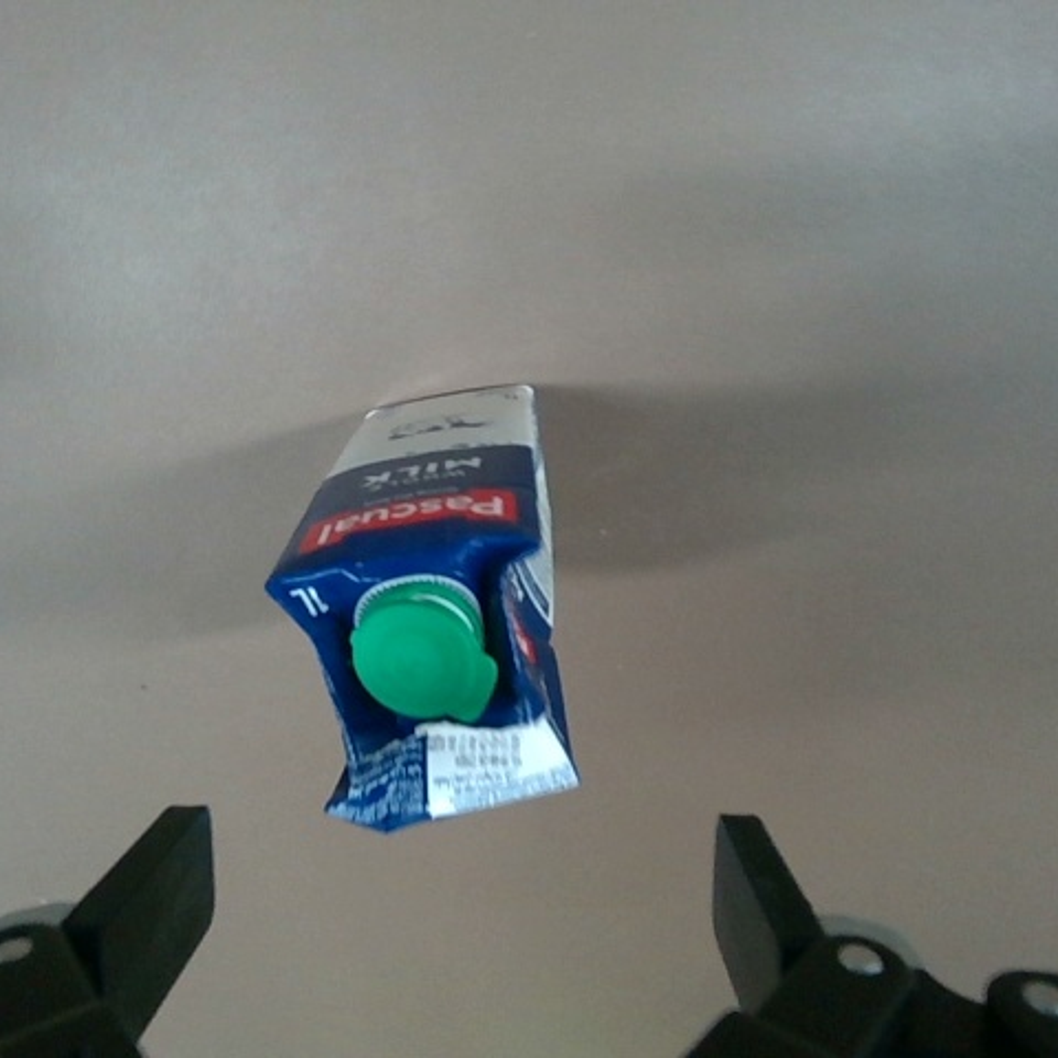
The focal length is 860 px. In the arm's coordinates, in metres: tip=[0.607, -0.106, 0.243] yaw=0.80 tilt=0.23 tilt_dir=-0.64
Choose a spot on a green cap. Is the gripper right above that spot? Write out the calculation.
Green cap: pixel (426, 666)
Spot straight below the gripper: (469, 735)
Error right in the picture ≈ -0.008 m
Error up in the picture ≈ 0.020 m
Picture right, in the arm's axes = (cos(yaw), sin(yaw)) = (cos(0.80), sin(0.80)) = (0.697, 0.717)
Picture up, in the arm's axes = (-sin(yaw), cos(yaw)) = (-0.717, 0.697)
Move = error right × picture right + error up × picture up = -0.008 × (0.697, 0.717) + 0.020 × (-0.717, 0.697) = (-0.020, 0.008) m
New position = tip + move = (0.607, -0.106) + (-0.020, 0.008) = (0.587, -0.098) m
Length of the move = √((-0.020)² + 0.008²) = 0.022 m
Lined up (within 0.02 m)? 0.022 ≥ 0.02, so no
